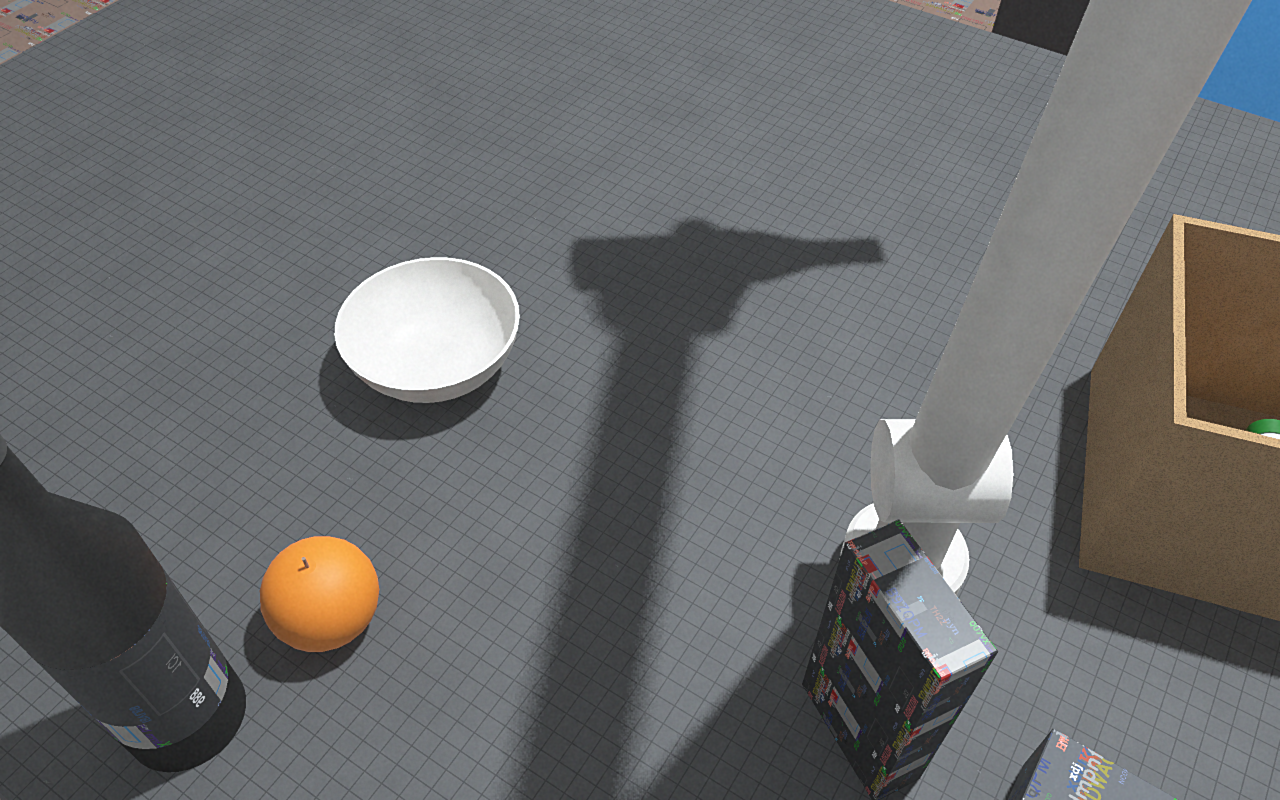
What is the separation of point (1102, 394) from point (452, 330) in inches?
20.99

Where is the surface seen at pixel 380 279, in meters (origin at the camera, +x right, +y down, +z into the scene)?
(-0.218, -0.101, 0.863)

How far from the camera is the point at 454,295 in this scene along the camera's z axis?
886mm

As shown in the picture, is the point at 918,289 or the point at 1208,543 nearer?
the point at 1208,543

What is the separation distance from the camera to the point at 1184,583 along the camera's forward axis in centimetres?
72.3

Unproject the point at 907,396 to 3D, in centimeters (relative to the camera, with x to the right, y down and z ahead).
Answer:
(22.0, -0.3, 84.8)

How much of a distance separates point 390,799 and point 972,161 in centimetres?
80.5

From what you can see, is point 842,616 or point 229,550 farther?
point 229,550

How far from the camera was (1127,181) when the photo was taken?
409 mm

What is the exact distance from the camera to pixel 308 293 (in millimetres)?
920

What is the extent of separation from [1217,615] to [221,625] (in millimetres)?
696

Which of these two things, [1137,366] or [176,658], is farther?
[1137,366]

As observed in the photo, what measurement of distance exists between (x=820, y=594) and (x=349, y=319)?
17.07 inches

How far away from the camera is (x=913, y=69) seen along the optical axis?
3.769 ft

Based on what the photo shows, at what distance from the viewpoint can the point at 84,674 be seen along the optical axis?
538 mm

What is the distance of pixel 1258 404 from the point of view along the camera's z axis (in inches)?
32.67

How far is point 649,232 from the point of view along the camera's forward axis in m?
0.97
